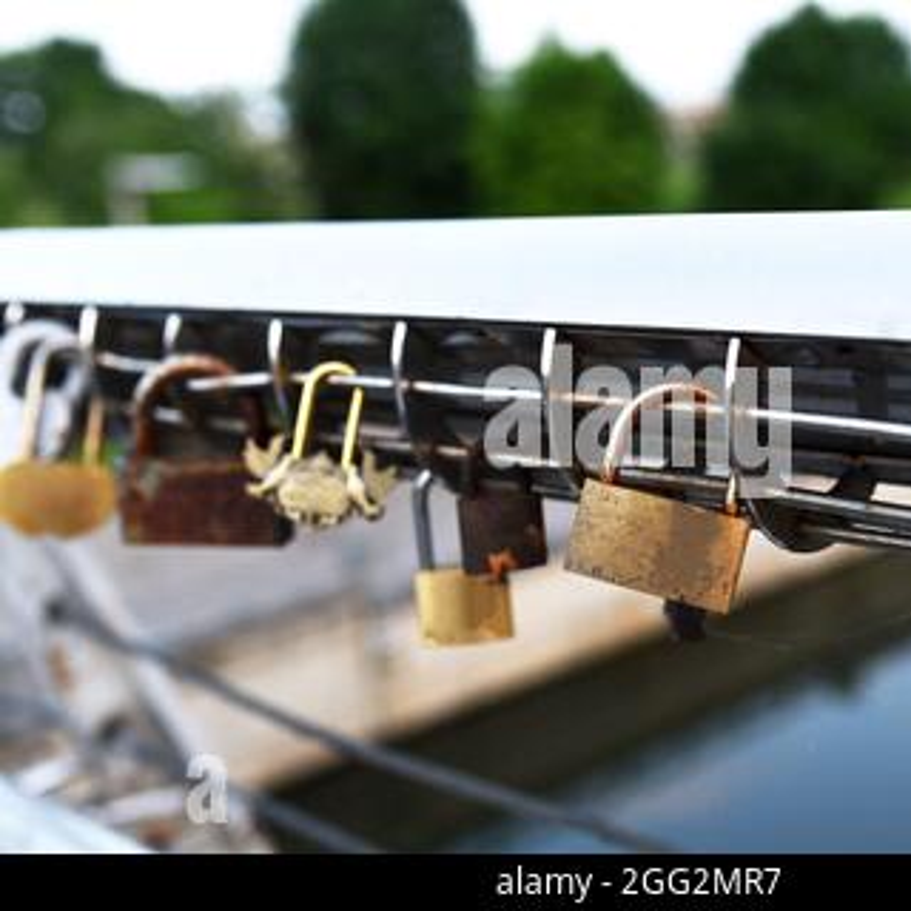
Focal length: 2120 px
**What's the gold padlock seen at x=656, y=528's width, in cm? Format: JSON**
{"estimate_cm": 4.7}

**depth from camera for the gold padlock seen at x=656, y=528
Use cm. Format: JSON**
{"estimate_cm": 49.4}

